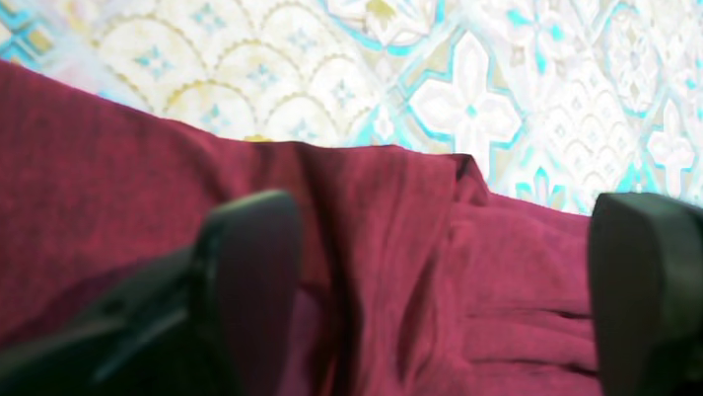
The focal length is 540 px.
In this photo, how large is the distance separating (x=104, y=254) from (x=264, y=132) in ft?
0.260

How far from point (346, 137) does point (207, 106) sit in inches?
2.41

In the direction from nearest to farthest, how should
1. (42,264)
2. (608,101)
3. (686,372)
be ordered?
(686,372)
(42,264)
(608,101)

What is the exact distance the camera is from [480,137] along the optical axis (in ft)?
1.002

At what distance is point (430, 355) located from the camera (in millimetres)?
240

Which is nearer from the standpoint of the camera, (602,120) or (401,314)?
(401,314)

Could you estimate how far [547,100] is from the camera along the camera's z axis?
1.118 ft

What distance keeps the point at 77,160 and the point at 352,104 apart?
0.118 metres

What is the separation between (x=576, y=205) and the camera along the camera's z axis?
0.347 metres

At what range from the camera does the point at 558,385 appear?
0.294m

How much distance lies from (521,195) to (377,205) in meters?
0.128

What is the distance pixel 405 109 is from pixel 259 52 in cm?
7.5

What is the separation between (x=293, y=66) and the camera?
24.9 centimetres

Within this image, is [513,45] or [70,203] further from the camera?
[513,45]

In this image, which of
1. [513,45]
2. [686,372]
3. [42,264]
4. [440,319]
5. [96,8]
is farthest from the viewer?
[513,45]

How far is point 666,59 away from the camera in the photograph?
0.434m

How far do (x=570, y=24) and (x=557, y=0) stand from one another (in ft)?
0.059

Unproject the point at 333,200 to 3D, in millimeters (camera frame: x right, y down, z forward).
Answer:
(-6, 2, 225)

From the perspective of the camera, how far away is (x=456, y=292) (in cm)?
26.0

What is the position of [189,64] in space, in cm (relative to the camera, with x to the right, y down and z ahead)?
(-5.8, -4.9, 22.6)

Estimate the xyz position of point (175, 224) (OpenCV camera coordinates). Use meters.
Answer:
(-0.059, 0.010, 0.202)

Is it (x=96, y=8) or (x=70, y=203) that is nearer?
(x=70, y=203)

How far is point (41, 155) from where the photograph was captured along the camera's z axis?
0.597ft
